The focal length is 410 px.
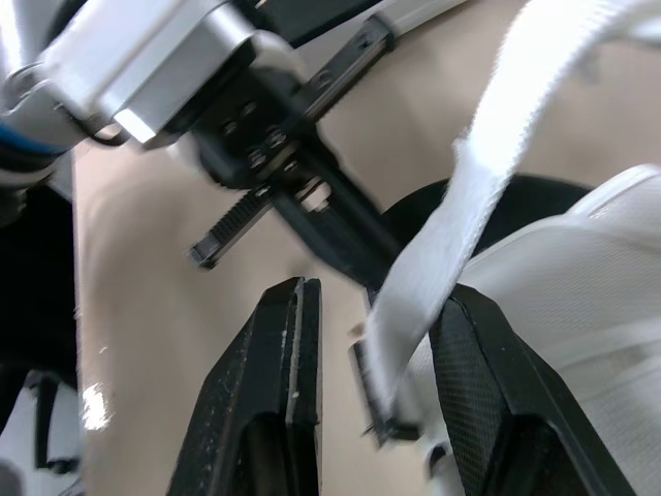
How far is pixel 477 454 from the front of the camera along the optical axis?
0.215 ft

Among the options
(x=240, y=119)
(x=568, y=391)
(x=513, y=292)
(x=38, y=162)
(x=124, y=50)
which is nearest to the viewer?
(x=568, y=391)

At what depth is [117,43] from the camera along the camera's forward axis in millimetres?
86

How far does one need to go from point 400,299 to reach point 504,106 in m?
0.04

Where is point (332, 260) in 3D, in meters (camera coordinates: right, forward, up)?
(0.000, 0.138, -0.004)

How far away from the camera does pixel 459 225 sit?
7.7cm

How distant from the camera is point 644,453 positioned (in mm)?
92

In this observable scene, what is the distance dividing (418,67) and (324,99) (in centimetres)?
9.6

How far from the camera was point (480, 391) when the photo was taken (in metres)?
0.07

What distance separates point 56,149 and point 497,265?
0.23m

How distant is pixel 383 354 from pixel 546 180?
97mm

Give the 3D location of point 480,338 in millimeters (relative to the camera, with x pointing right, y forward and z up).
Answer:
(25, 68, -15)

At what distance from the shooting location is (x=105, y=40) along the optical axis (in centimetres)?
8.5

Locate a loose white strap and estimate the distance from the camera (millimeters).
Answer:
(453, 237), 78 millimeters

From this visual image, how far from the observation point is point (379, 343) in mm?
91

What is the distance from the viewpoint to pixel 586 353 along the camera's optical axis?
0.10m

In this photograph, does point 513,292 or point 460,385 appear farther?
point 513,292

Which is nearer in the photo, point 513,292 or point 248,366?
point 248,366
